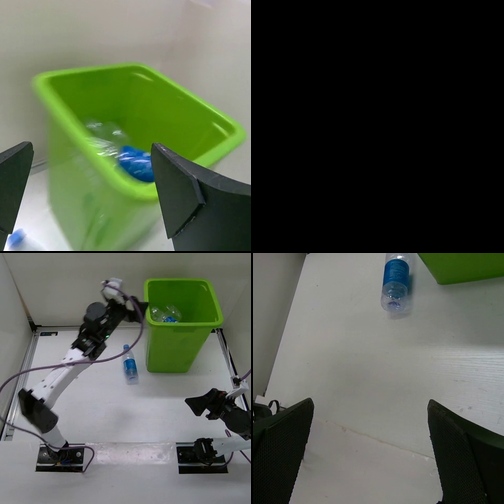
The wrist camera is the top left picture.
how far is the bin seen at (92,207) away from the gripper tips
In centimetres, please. 21.4
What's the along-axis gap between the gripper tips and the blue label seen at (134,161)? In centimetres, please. 8.9
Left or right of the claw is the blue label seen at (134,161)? right
